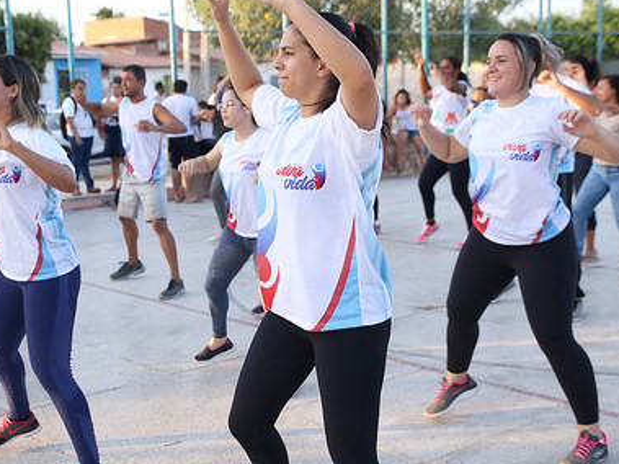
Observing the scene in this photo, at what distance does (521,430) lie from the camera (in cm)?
439

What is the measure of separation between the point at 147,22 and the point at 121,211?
154 feet

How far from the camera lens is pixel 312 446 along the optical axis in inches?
164

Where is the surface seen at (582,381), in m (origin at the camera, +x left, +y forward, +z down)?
(-1.19, 3.91, 0.66)

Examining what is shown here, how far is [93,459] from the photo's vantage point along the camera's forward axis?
358 cm

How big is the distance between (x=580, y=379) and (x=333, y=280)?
1.77 metres

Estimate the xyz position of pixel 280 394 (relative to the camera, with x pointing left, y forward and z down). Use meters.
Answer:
(0.09, 2.75, 0.52)

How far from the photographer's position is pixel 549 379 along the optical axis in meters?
5.19

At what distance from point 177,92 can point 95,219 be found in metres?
2.50

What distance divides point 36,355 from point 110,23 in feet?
186

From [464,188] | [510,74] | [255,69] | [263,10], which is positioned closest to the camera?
[255,69]

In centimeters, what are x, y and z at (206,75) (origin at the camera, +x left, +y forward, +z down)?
(277, 2357, -418)

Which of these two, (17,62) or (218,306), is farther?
(218,306)

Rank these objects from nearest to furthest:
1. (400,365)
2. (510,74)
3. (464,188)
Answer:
1. (510,74)
2. (400,365)
3. (464,188)

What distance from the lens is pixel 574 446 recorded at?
13.7ft

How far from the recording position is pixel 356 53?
2372mm

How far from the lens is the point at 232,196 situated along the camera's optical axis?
570cm

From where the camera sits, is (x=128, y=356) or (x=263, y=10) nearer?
(x=128, y=356)

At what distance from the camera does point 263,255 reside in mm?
2784

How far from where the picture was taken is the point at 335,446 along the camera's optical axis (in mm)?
2639

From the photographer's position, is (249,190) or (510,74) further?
(249,190)

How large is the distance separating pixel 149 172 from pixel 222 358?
294 cm

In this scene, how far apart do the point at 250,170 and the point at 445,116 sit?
4.47 meters
